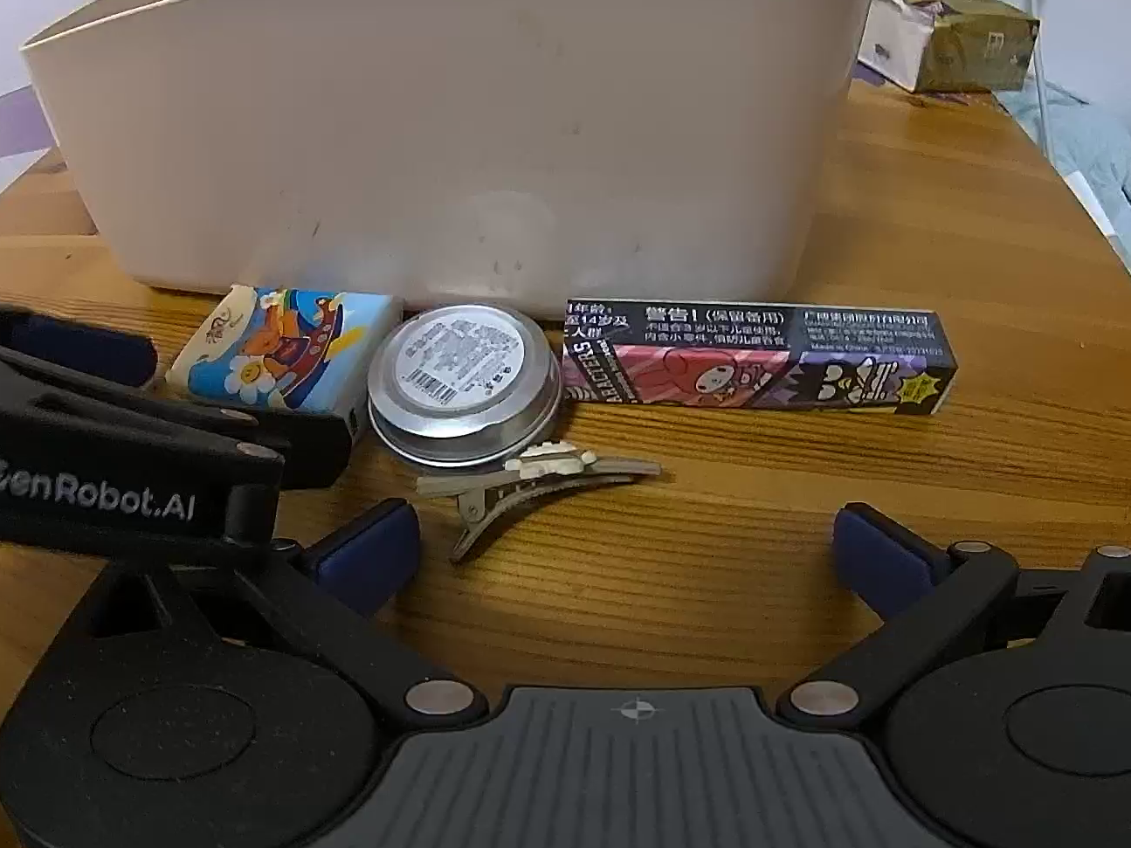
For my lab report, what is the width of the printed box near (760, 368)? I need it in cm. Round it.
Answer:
About 3 cm
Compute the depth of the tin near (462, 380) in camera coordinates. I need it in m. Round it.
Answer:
About 0.16 m
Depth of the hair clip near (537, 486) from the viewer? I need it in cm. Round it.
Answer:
About 15 cm
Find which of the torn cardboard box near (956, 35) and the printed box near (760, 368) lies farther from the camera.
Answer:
The torn cardboard box
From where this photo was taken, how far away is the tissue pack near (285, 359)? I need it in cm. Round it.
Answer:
About 16 cm
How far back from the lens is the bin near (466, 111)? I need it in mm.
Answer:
About 140 mm
